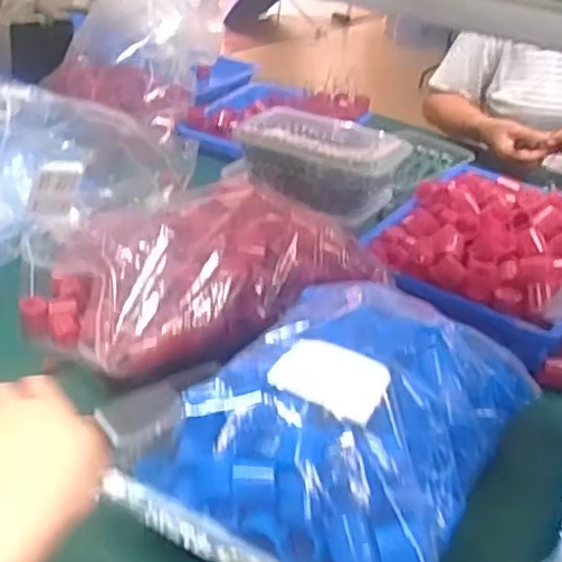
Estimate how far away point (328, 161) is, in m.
0.914
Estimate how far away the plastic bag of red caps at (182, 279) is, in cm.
78.7
